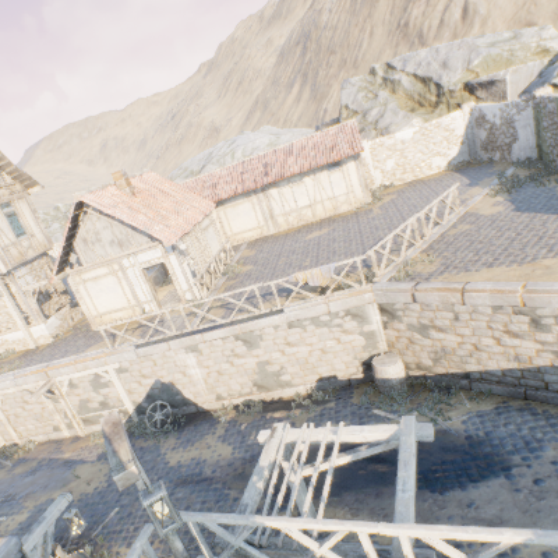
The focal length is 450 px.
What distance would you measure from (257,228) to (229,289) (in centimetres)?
854

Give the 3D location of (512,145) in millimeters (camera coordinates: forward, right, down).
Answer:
(24660, 11732, -6648)

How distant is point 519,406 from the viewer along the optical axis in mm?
12764

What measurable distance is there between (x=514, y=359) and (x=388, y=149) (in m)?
18.6

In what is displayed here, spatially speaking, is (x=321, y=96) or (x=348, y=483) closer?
(x=348, y=483)

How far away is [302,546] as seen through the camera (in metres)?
6.86

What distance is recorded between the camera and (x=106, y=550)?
11.6 metres

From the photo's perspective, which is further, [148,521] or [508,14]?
[508,14]

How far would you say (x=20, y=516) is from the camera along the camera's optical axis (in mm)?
14206

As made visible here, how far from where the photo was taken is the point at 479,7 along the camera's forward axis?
4729 cm

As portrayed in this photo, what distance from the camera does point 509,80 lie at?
26684 millimetres

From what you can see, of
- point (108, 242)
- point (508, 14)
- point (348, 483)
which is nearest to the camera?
point (348, 483)

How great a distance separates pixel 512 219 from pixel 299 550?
46.9 feet

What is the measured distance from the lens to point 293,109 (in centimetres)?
6951

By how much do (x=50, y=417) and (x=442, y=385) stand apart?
1587 cm

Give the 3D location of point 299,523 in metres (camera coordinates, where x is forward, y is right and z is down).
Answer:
(5.52, 0.24, 3.14)

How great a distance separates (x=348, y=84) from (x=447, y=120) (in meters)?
12.1

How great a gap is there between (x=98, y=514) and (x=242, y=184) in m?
19.0

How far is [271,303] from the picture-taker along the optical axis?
16650 millimetres

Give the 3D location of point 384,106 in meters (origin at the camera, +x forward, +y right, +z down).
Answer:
(32.42, 6.99, -11.62)

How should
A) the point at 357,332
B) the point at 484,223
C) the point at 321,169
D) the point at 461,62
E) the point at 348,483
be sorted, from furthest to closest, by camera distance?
the point at 461,62
the point at 321,169
the point at 484,223
the point at 357,332
the point at 348,483

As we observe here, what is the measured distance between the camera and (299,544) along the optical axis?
6.89 meters

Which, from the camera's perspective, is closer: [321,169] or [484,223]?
[484,223]
